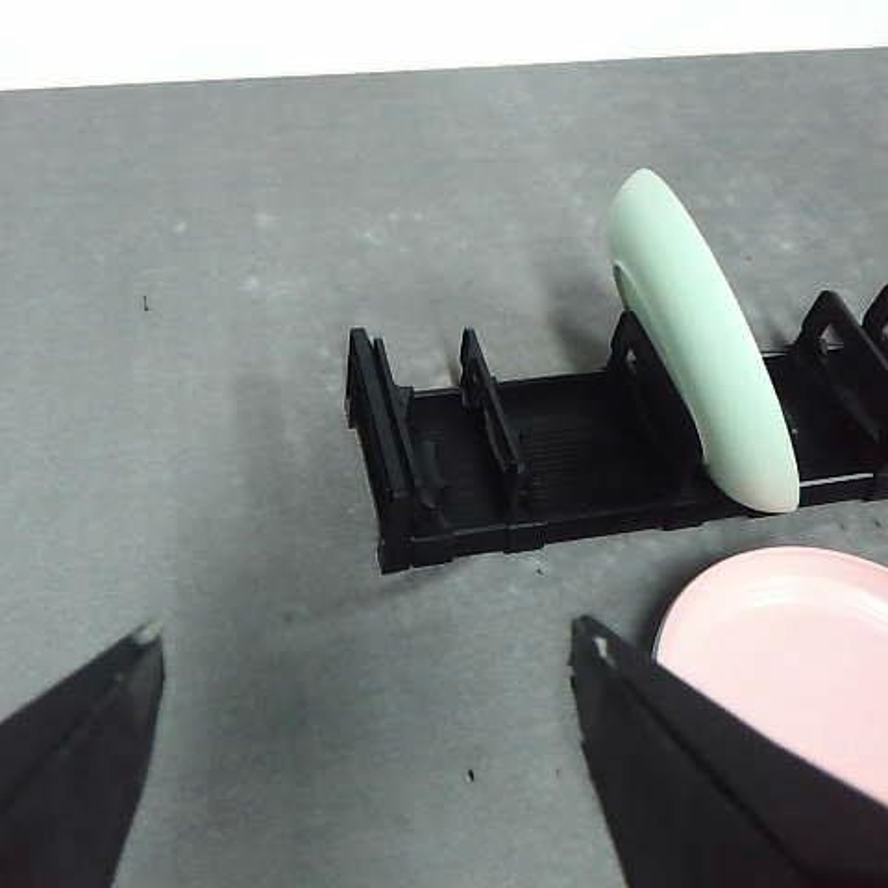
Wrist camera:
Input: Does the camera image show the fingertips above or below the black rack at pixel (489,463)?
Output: Below
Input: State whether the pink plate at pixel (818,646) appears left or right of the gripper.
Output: Right
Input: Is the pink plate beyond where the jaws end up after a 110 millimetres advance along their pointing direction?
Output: Yes
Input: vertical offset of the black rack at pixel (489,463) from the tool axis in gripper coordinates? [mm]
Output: 117 millimetres down
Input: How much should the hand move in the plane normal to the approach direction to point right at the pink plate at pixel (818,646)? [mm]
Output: 240 millimetres right / 189 millimetres down
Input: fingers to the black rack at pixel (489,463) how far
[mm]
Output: 392 millimetres
